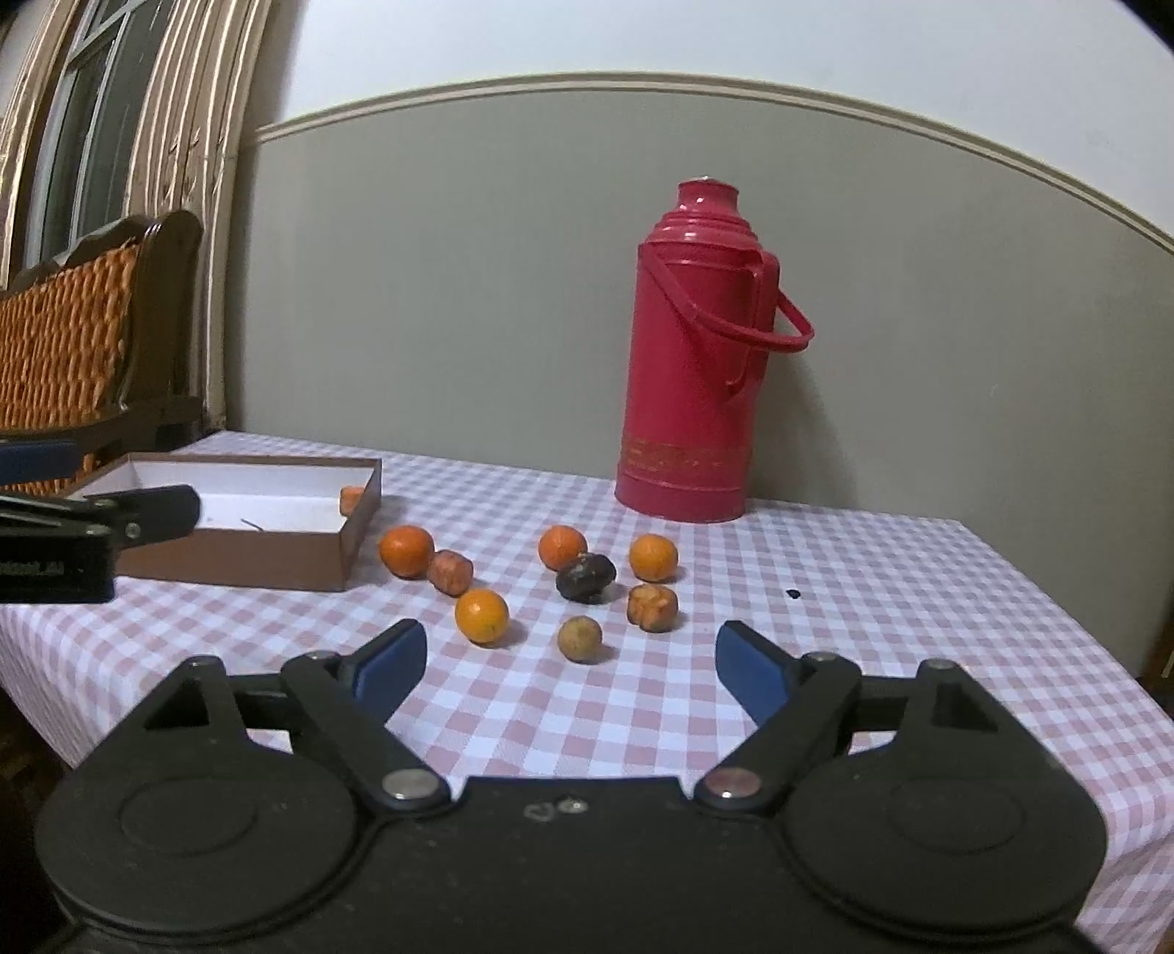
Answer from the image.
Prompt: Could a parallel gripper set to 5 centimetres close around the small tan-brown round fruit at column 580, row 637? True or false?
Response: true

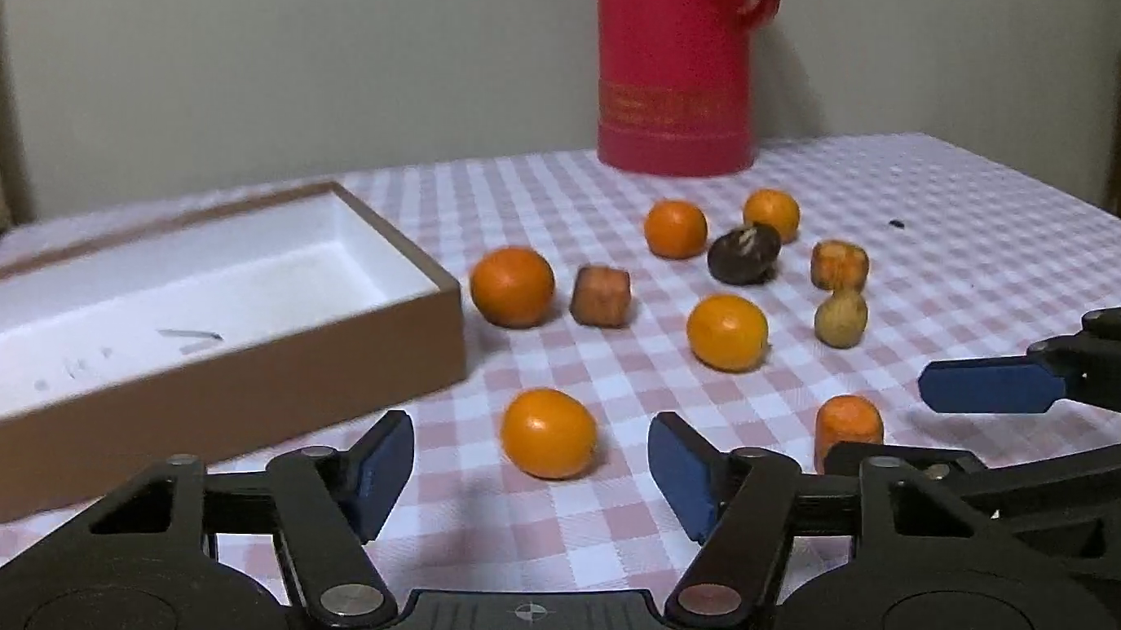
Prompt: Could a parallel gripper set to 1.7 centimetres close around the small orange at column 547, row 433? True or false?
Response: false

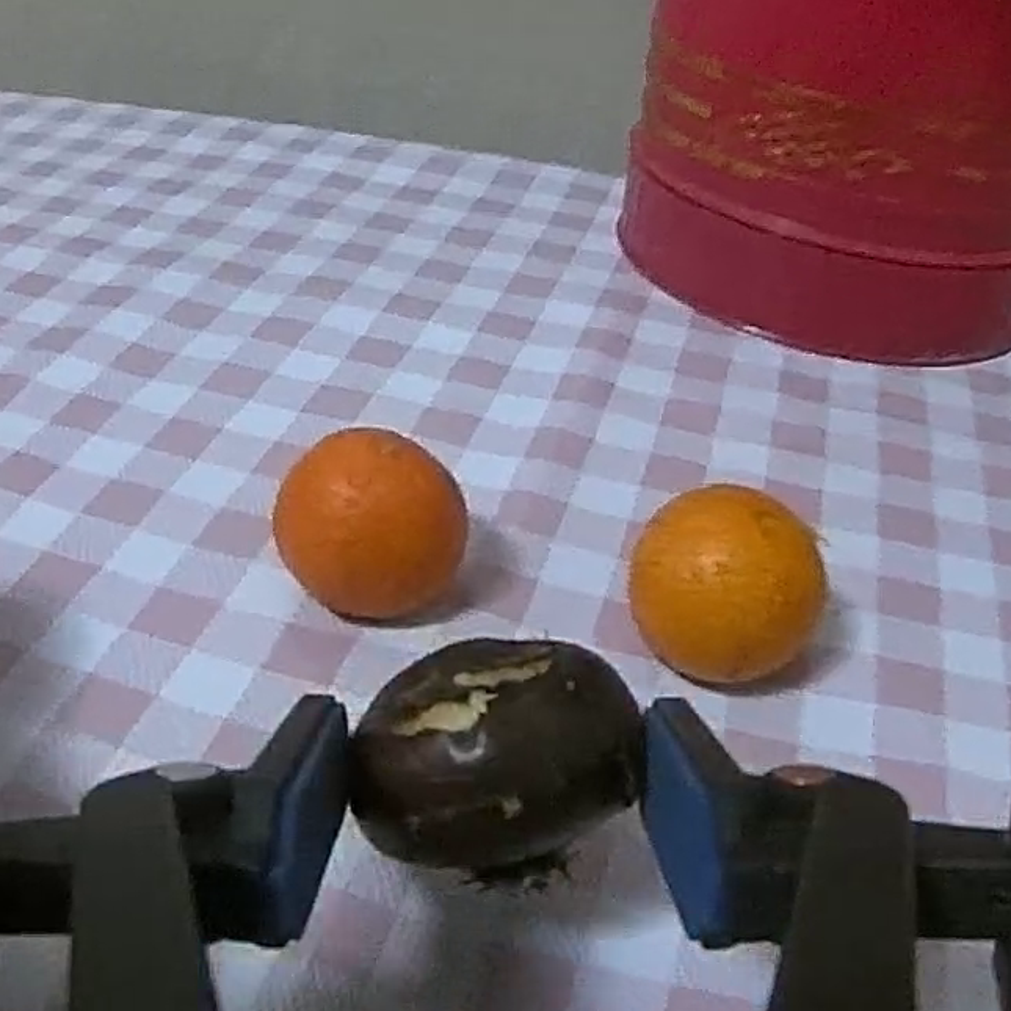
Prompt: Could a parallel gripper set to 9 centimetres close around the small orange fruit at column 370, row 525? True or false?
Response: true

